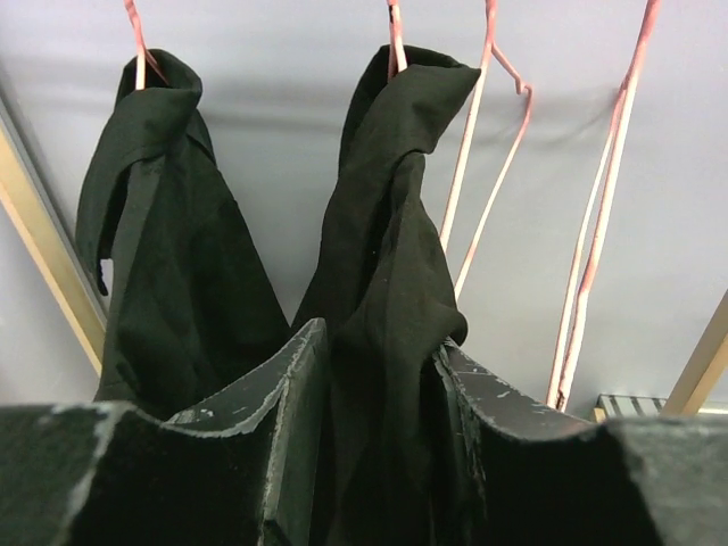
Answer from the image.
**Which is at a greater distance from the camera, pixel (x=226, y=75) or pixel (x=6, y=307)? Tell me briefly.**
Pixel (x=6, y=307).

**Taking depth into account, what's the distance between pixel (x=405, y=447) and pixel (x=306, y=420)? Tell me briefly.**
I get 0.024 metres.

**Length of the straight line joining pixel (x=105, y=25) and pixel (x=710, y=110)? Tell me briefly.**
Estimated: 0.592 metres.

**Which of pixel (x=405, y=447) or pixel (x=26, y=240) is the shorter distance from the camera? Tell me briefly.**
That would be pixel (x=405, y=447).

**Distance from camera: which is greater, pixel (x=105, y=25) or pixel (x=306, y=420)? Tell me briefly.**
That's pixel (x=105, y=25).

**What depth would a depth sensor at the camera report for pixel (x=710, y=110)? Tell me briefly.**
About 0.415 metres.

